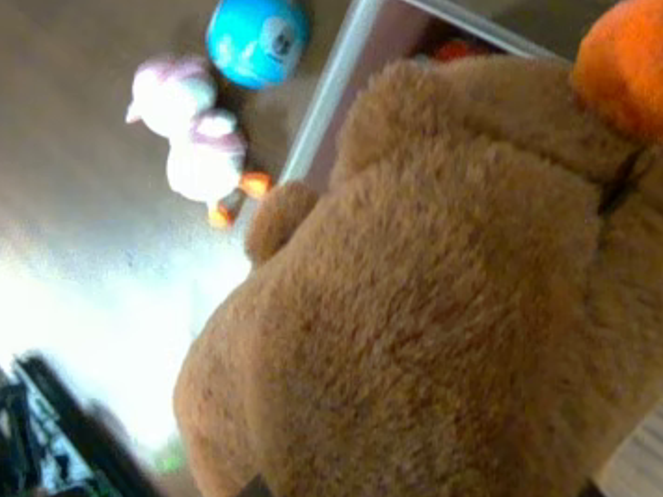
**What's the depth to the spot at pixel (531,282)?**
around 7.6 centimeters

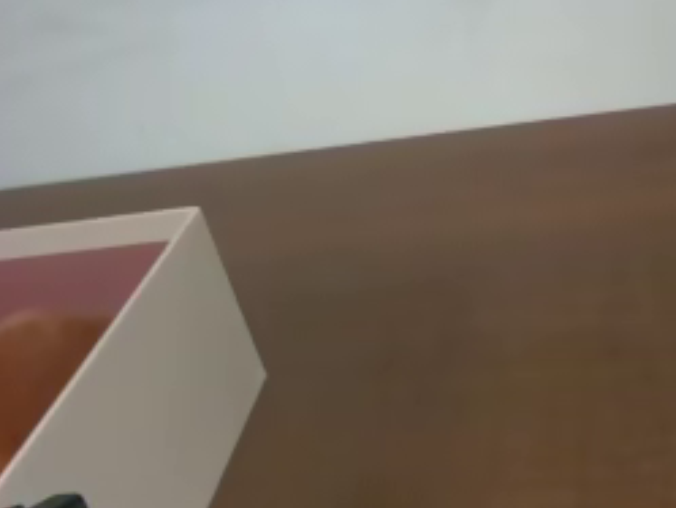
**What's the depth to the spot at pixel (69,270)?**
around 42.1 centimeters

